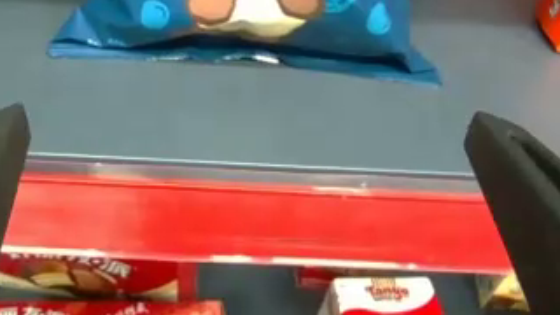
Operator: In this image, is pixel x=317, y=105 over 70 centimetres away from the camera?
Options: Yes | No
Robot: No
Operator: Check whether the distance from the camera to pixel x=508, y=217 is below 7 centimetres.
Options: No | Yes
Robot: No
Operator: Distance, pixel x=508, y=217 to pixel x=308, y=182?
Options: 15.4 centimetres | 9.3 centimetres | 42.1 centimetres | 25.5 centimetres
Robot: 15.4 centimetres
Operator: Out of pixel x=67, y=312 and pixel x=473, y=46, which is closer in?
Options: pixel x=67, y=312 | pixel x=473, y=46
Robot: pixel x=473, y=46
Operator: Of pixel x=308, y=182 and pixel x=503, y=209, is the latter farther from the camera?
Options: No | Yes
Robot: No
